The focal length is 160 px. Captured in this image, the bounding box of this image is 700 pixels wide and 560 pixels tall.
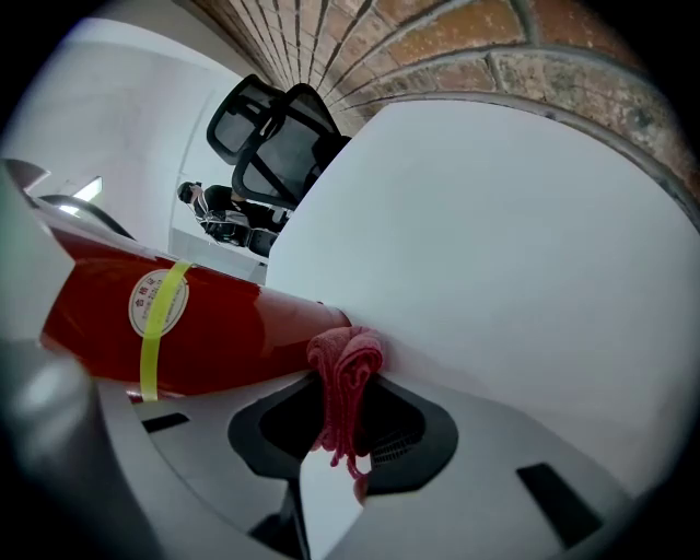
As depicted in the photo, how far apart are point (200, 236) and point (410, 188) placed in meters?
3.372

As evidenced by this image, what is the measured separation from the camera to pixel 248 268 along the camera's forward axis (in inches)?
115.11

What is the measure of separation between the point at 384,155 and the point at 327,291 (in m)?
0.228

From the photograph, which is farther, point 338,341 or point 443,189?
point 443,189

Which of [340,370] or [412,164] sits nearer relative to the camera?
[340,370]

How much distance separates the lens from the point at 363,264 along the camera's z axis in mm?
176

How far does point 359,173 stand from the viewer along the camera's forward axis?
25.5 centimetres

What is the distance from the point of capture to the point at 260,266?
2.936m

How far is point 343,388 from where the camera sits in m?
0.087

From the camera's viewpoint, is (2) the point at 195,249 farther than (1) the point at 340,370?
Yes

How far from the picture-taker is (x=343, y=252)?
21.1cm

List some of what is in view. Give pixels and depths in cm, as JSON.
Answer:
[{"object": "pink-red cloth", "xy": [345, 369], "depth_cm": 9.0}]

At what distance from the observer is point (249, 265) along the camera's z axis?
2887mm

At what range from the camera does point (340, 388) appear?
0.087 meters

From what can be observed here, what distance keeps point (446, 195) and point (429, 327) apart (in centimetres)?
11.6

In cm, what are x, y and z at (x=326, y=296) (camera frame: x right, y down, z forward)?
(-2.4, 1.1, 20.9)

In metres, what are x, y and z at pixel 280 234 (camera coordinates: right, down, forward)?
(-0.219, -0.182, 0.527)

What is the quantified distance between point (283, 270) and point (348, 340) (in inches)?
12.56
